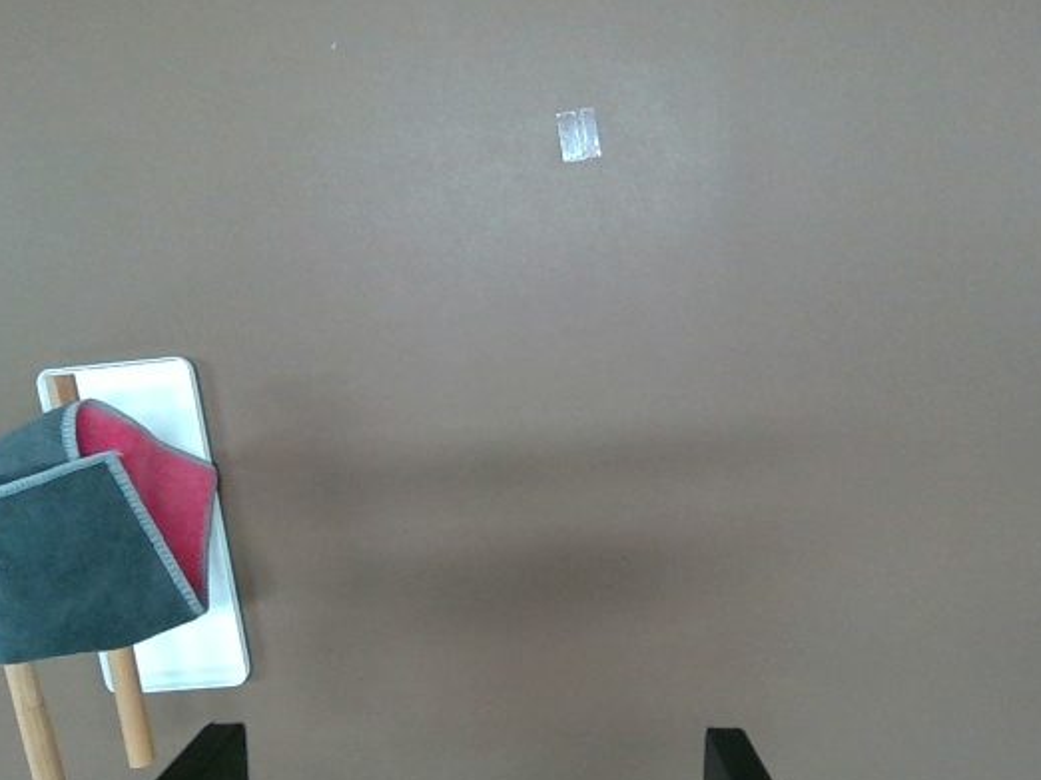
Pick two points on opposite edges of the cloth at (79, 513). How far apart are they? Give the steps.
Real span ≈ 13.9 cm
Edges: (42, 417), (131, 643)
Span in pixels = √((131 - 42)² + (643 - 417)²) = 243 px
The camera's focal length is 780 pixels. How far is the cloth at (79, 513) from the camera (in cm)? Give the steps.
Depth = focal length × real span / span in pixels = 780 × 13.9 / 243 = 44.6 cm
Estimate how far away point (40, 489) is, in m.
0.412
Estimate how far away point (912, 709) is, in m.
0.566
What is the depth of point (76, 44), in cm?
48.7
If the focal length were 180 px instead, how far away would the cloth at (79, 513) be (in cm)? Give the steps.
Depth = focal length × real span / span in pixels = 180 × 13.9 / 243 = 10.3 cm
